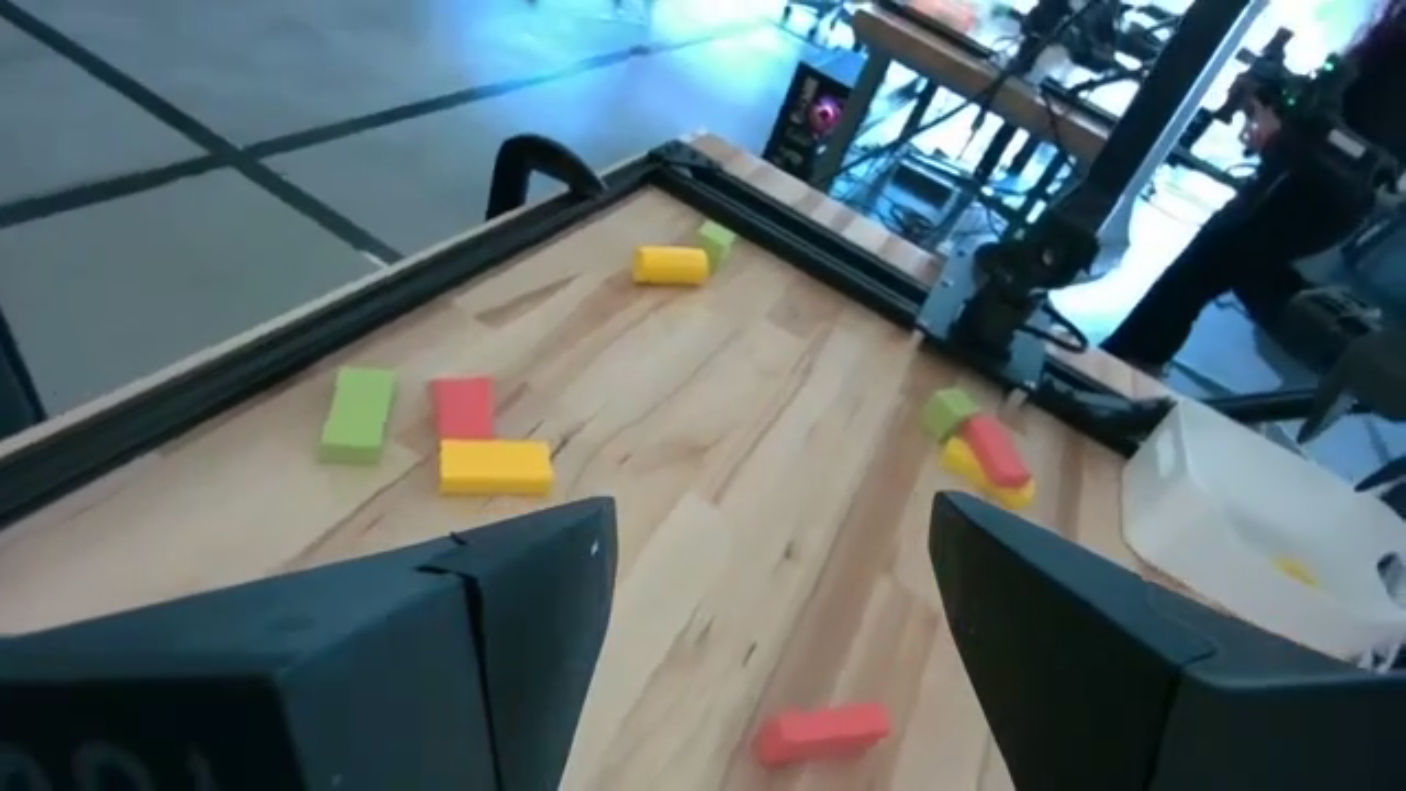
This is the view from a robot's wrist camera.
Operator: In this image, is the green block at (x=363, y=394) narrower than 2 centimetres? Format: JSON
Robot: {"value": false}
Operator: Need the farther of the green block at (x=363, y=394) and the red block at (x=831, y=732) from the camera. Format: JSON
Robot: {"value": "green block"}
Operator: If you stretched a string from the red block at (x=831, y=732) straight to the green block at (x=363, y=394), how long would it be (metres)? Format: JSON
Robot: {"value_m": 0.310}
